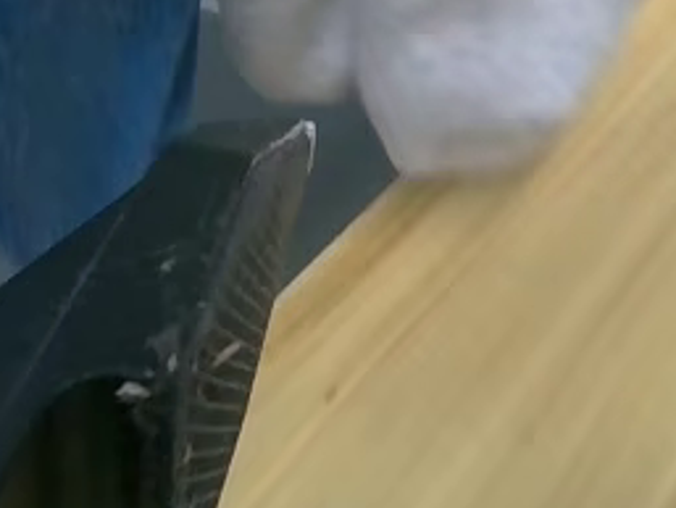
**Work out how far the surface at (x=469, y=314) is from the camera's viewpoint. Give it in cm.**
The surface at (x=469, y=314) sits about 27.1 centimeters away.

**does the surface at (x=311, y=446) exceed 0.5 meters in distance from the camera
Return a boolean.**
false

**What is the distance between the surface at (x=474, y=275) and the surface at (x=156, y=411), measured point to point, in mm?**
approx 214 millimeters

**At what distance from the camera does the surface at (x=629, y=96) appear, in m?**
That's 0.309 meters.

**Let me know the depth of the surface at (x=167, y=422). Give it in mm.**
It's about 68 millimeters away.

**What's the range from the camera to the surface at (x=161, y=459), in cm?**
Depth: 6.9 centimeters.

